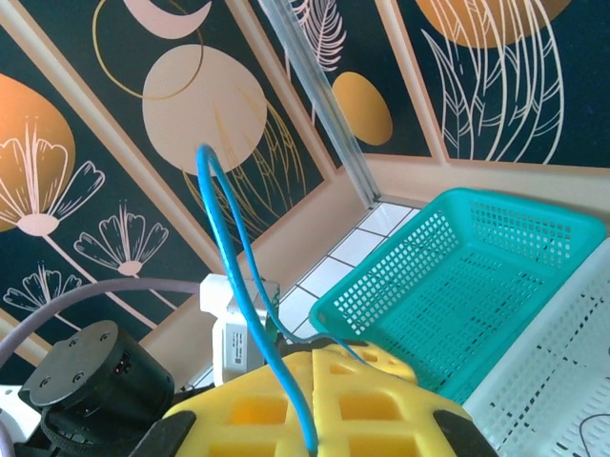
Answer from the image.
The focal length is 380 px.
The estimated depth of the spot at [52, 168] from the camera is 25.0 inches.
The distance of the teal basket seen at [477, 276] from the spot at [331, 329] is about 10.2 inches.
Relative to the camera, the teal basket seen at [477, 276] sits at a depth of 24.4 inches.
